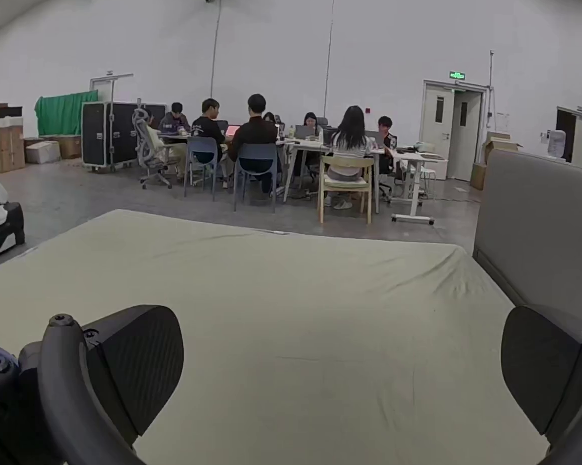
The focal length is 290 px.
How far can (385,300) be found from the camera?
0.91m

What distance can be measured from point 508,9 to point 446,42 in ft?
6.66

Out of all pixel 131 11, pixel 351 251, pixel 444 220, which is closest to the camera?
pixel 351 251

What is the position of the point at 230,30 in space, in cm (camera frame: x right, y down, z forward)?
(-152.6, -432.9, 521.5)

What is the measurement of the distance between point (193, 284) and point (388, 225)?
2519 millimetres

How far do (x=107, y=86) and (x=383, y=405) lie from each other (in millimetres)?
8837

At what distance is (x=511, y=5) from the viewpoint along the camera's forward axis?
145.17 inches

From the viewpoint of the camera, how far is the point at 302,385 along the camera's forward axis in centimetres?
61.1

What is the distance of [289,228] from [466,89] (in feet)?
16.88

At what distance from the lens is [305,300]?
36.49 inches

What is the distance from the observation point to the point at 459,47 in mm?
4453

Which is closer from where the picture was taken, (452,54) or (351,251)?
(351,251)

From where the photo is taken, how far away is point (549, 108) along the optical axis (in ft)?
14.60

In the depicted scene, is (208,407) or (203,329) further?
(203,329)

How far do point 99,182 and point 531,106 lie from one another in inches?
357.11

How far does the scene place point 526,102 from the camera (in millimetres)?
4559

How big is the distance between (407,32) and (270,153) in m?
4.40

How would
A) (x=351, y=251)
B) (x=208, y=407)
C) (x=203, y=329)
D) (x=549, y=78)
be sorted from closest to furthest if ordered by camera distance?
1. (x=208, y=407)
2. (x=203, y=329)
3. (x=351, y=251)
4. (x=549, y=78)

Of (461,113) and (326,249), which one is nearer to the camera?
(326,249)

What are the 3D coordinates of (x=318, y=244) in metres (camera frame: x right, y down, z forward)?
(0.126, 0.057, 1.341)

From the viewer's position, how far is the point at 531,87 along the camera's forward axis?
14.373ft

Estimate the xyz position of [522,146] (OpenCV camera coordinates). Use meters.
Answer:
(5.375, -1.804, 4.957)

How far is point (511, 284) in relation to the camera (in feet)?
2.78
